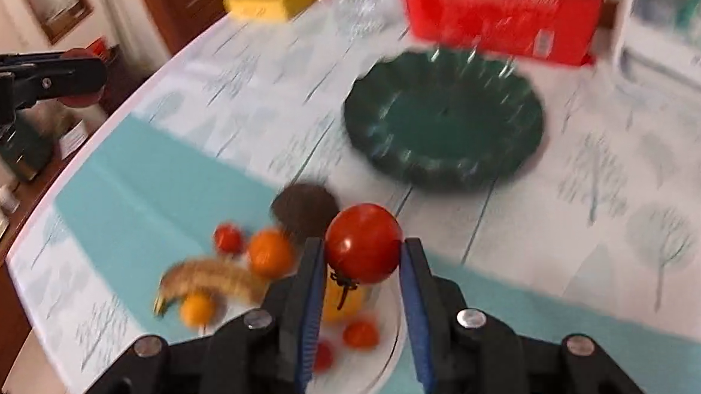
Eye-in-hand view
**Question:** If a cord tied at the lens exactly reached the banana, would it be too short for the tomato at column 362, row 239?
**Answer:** no

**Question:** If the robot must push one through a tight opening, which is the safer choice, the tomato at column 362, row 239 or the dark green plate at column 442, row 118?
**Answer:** the tomato

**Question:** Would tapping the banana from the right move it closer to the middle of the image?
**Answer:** no

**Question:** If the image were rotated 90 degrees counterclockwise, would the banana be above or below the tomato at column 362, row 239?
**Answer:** below

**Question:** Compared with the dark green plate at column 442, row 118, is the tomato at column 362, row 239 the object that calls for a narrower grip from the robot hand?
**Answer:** yes

